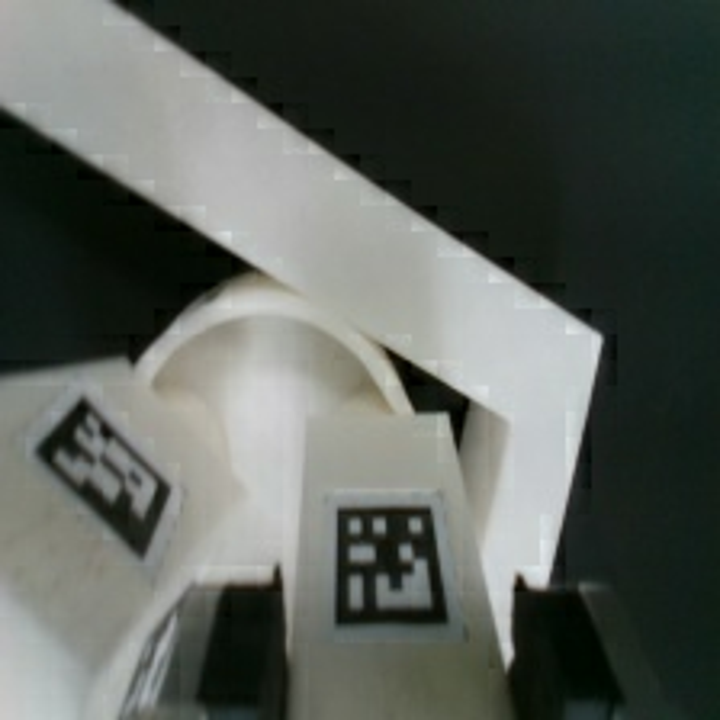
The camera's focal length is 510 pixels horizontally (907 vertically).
**Question:** Which has more distance from the camera: the surface at (x=695, y=535) or the surface at (x=464, y=281)?
**Answer:** The surface at (x=695, y=535).

**Question:** Give me the range from the camera to the surface at (x=30, y=374).
**Answer:** 14.7 centimeters.

**Question:** I need the actual distance from the surface at (x=438, y=409) to the surface at (x=464, y=281), not the on-screen one.
**Answer:** 4.1 centimeters.

**Question:** Where along the depth axis is the surface at (x=306, y=371), counting from the camera?
**Answer:** 14.8 centimeters.

**Question:** Is the surface at (x=660, y=345) less than 20 centimeters away from where the picture was taken? Write 1 for yes and 0 for no.
**Answer:** 1

**Question:** Camera distance of the surface at (x=425, y=120)?
**Answer:** 15.3 centimeters.

**Question:** Estimate depth: the surface at (x=438, y=409).
**Answer:** 16.5 centimeters.

